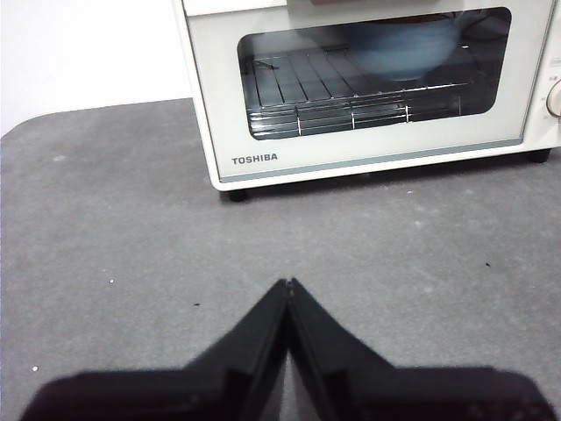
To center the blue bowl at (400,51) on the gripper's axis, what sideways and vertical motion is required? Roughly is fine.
Right 9 centimeters, then up 8 centimeters
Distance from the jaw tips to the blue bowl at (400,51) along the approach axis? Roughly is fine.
Around 25 centimeters
